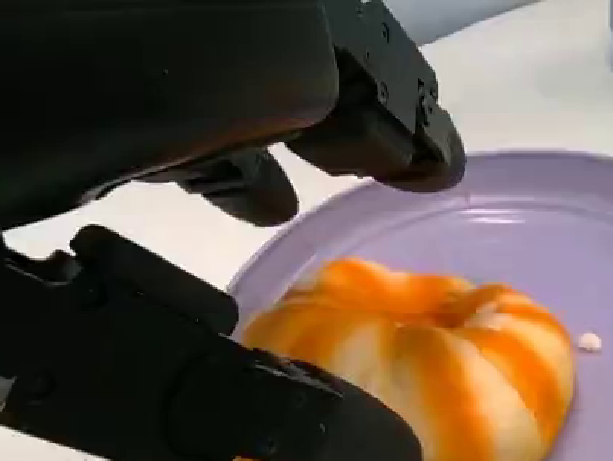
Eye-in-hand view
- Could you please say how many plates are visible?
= Just one plate.
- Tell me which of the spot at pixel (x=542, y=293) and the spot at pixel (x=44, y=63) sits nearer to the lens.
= spot at pixel (x=44, y=63)
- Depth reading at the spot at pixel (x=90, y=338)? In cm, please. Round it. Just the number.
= 9
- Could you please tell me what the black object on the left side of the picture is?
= It is a black robotic hand with jointed fingers.
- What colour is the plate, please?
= The plate is light purple.
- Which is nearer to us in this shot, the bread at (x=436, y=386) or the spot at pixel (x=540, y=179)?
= bread at (x=436, y=386)
